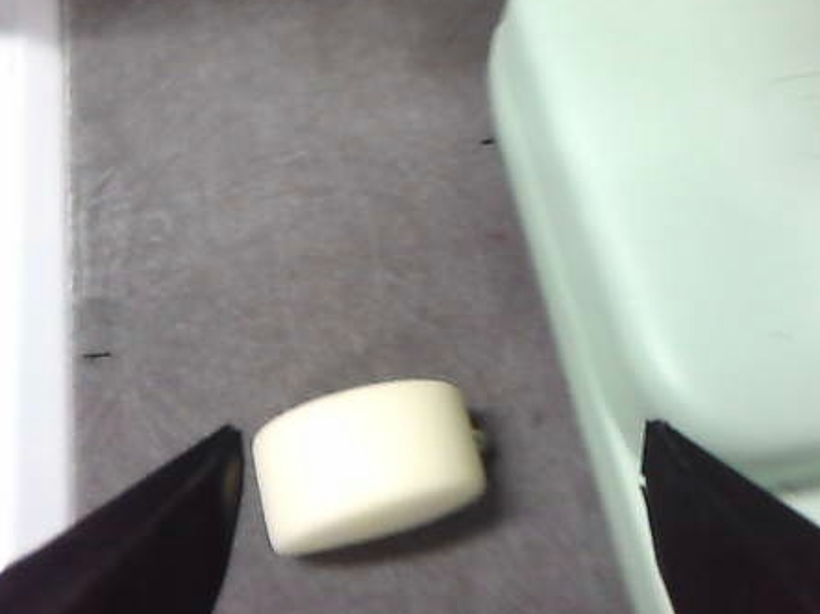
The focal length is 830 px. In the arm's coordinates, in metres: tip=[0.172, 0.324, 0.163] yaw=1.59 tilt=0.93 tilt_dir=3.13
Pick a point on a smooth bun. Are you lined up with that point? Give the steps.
Smooth bun: pixel (374, 463)
Spot straight below the gripper: (418, 612)
Error right in the image: about -0.013 m
Error up in the image: about 0.031 m
Image right, in the arm's axes = (cos(yaw), sin(yaw)) = (cos(1.59), sin(1.59)) = (-0.019, 1.000)
Image up, in the arm's axes = (-sin(yaw), cos(yaw)) = (-1.000, -0.019)
Move = error right * image right + error up * image up = -0.013 * (-0.019, 1.000) + 0.031 * (-1.000, -0.019) = (-0.031, -0.014) m
New position = tip + move = (0.172, 0.324) + (-0.031, -0.014) = (0.141, 0.310) m
Length of the move = sqrt((-0.031)^2 + (-0.014)^2) = 0.034 m
Lined up (within 0.02 m)? 0.034 >= 0.02, so no
